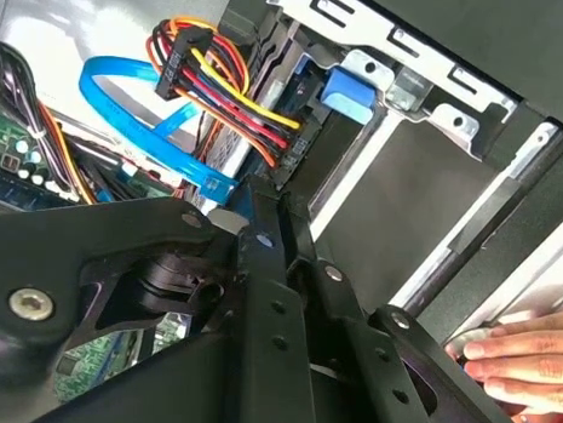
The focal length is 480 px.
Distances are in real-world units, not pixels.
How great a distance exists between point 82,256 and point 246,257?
1.52 inches

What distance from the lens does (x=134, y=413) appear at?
0.062 metres

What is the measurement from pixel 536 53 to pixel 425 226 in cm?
9.2

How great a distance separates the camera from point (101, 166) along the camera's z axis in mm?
262

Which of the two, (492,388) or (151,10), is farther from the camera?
(492,388)

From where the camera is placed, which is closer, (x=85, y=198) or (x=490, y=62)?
(x=490, y=62)

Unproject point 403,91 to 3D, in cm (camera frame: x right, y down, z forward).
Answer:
(3.9, -3.9, 16.2)

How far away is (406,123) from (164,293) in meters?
0.219

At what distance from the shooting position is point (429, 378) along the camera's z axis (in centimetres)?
10.6

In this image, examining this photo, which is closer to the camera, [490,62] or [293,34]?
[490,62]

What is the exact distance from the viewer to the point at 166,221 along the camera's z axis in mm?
104

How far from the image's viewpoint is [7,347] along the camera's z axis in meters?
0.060

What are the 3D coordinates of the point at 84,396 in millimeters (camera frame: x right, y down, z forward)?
(-27, 25, 62)

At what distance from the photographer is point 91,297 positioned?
91 mm

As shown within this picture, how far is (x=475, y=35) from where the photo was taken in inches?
5.48

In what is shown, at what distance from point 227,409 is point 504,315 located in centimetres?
41.2

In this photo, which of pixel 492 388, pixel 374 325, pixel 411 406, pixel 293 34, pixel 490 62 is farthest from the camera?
pixel 492 388

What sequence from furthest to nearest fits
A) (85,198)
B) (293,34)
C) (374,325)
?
(85,198) → (293,34) → (374,325)

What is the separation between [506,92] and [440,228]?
0.228ft

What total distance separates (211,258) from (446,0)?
0.304 feet

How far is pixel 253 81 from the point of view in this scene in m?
0.216

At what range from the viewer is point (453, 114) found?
6.48 inches

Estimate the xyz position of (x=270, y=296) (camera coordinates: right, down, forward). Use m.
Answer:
(-0.002, 0.016, 0.091)
